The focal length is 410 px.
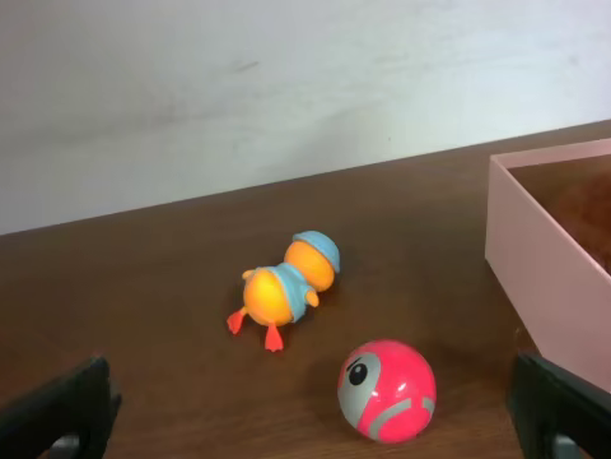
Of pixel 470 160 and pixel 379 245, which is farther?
pixel 470 160

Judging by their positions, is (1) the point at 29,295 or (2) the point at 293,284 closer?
(2) the point at 293,284

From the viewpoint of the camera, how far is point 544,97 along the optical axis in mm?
591

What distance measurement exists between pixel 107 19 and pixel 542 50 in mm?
577

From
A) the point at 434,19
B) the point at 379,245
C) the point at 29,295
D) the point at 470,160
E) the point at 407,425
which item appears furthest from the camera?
the point at 470,160

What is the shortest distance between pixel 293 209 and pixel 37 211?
40.4 cm

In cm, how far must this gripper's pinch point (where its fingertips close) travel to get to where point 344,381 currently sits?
15.9

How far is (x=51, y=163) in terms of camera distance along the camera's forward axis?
0.603 meters

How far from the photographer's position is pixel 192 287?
0.436m

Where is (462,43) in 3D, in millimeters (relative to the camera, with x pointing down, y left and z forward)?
(-250, -213, 550)

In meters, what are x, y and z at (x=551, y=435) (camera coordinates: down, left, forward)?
(0.041, -0.049, 0.079)

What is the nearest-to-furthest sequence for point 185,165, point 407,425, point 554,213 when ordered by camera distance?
point 407,425 < point 554,213 < point 185,165

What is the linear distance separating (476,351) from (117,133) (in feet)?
1.751

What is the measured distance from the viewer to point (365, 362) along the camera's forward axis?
0.236 m

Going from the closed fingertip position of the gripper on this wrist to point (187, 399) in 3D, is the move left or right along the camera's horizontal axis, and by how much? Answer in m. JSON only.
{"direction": "left", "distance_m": 0.090}

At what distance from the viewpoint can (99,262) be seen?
520mm

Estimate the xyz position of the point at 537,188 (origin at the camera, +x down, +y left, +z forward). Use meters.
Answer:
(-0.035, -0.198, 0.345)

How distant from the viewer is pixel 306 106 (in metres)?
0.581

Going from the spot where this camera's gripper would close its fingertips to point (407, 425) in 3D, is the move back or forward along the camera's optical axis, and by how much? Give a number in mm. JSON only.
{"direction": "forward", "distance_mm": 130}

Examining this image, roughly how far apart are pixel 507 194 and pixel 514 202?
0.054 feet

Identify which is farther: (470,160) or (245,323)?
(470,160)

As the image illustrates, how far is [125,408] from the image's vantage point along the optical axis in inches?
12.33

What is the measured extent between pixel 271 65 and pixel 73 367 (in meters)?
0.419

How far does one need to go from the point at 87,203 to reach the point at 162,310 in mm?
318

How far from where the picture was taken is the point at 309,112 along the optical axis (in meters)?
0.586

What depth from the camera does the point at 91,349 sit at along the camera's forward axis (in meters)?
0.379

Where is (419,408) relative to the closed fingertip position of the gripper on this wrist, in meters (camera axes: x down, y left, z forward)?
(0.065, -0.061, 0.130)
